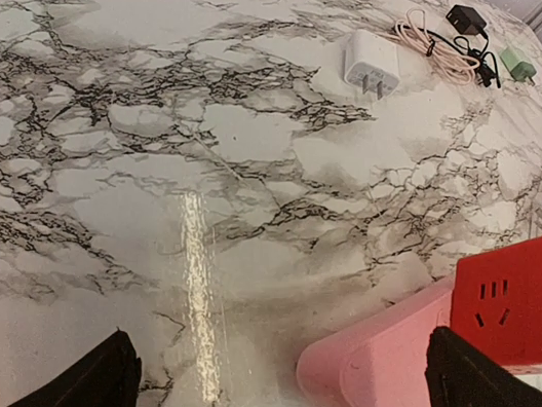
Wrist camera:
Measured horizontally, which is nearer the right border of the photo: the red cube socket or the white square socket adapter? Return JSON.
=> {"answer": "the red cube socket"}
From the wrist camera's view, if the gripper slides right, is it moving toward or away from the red cube socket? Return JSON.
=> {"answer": "toward"}
Camera's-eye view: which sideways move, left or right, would risk hitting the white square socket adapter? Return JSON.
=> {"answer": "right"}
If this scene were split into depth-ordered layers for compositing, would the layer for the red cube socket sit below the layer for the white square socket adapter? Return JSON.
=> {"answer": "no"}
If a lamp at the camera lit two equally pale objects, which would get less light, the white square socket adapter or the red cube socket? Return JSON.
=> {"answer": "the white square socket adapter"}
